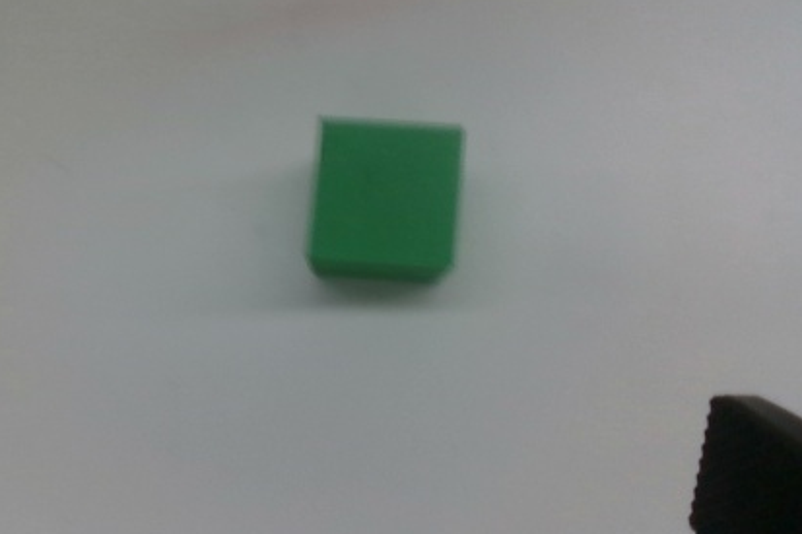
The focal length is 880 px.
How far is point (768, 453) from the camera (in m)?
0.101
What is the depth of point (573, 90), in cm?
35.1
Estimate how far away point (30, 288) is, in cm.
34.7
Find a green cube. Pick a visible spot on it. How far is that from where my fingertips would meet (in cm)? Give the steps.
Where the fingertips would meet: at (354, 463), depth ≈ 11.9 cm
Green cube: at (387, 197), depth ≈ 29.4 cm
Forward = object depth - fingertip depth = 29.4 - 11.9 = 17.5 cm
Right of the fingertips ≈ 2.1 cm
Down from the fingertips ≈ -4.2 cm
Distance = sqrt(forward^2 + right^2 + down^2) = sqrt(17.5^2 + 2.1^2 + (-4.2)^2) = 18.1 cm
